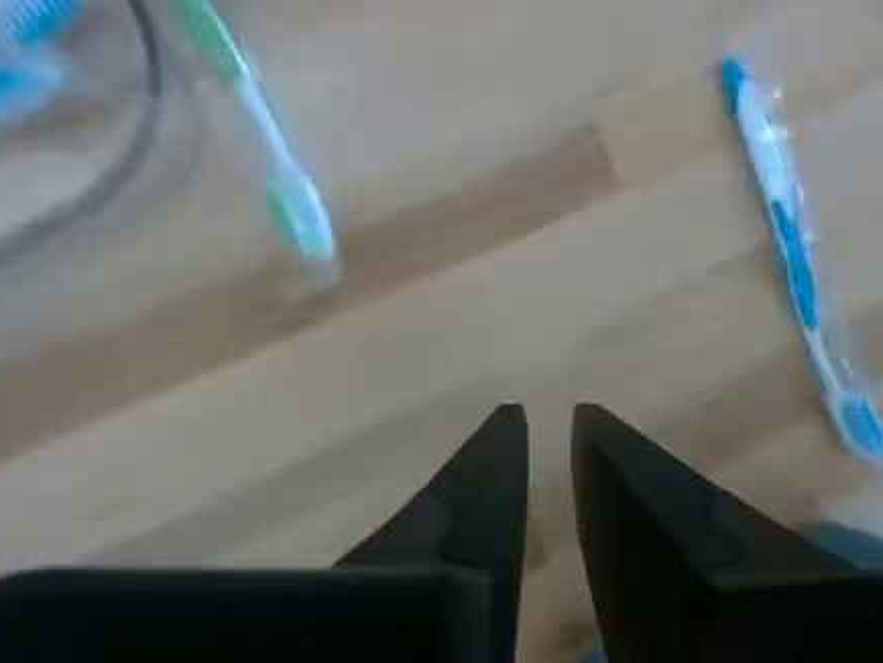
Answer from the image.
[request] What distance lies between the toothbrush @ 849,401 and the tips of the gripper? Tell me briefly.
[reply] Something like 23.9 cm.
